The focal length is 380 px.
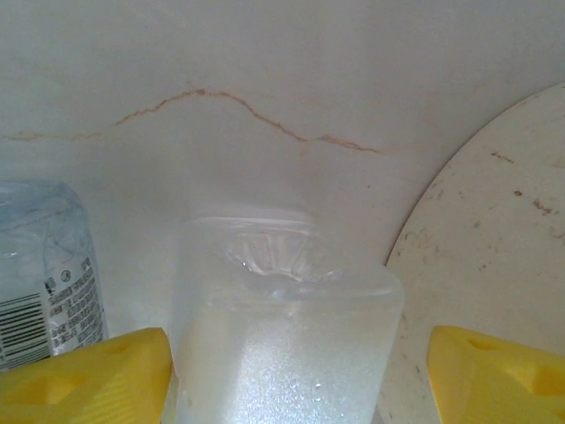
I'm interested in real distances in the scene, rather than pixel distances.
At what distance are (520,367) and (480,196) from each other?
0.236 ft

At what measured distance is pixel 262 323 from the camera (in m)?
0.09

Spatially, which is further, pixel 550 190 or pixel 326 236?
pixel 326 236

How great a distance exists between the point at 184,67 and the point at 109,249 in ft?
0.20

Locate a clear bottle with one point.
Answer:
(291,389)

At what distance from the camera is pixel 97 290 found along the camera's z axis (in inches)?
4.74

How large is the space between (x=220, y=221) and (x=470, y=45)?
113 millimetres

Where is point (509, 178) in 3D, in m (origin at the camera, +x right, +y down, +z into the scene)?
(0.075, -0.011, 0.122)

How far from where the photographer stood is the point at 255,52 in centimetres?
11.5

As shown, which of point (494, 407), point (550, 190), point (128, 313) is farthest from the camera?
point (128, 313)

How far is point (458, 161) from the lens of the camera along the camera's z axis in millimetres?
145

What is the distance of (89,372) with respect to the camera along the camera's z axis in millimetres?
71

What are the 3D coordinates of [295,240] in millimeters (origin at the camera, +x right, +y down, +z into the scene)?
(5, 10, 136)

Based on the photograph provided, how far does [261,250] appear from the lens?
13.1cm

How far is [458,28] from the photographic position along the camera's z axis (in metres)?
0.13

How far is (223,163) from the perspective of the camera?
123 millimetres

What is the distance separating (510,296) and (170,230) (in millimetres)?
103

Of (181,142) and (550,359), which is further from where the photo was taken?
(181,142)
